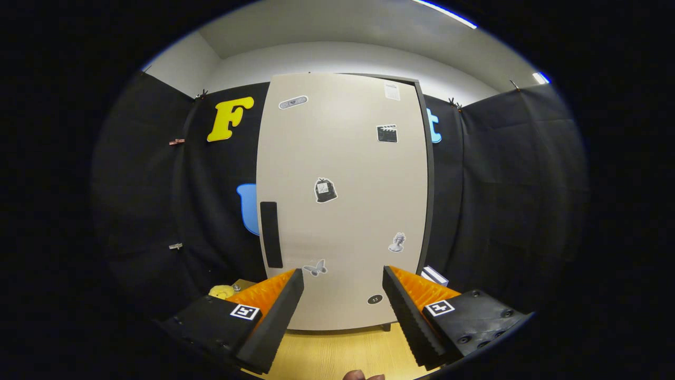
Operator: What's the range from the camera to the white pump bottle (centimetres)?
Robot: I'd need a view that shows the white pump bottle, and this one doesn't.
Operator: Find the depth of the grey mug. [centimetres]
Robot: There isn't a grey mug in this view.
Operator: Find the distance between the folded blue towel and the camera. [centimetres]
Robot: This image doesn't seem to have a folded blue towel in it.
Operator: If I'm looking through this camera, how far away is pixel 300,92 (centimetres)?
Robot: About 29.0 centimeters.
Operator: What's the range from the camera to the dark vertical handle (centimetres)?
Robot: It's about 29.3 centimeters away.
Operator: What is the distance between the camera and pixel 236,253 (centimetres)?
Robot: Pixel 236,253 sits about 79.3 centimeters away.
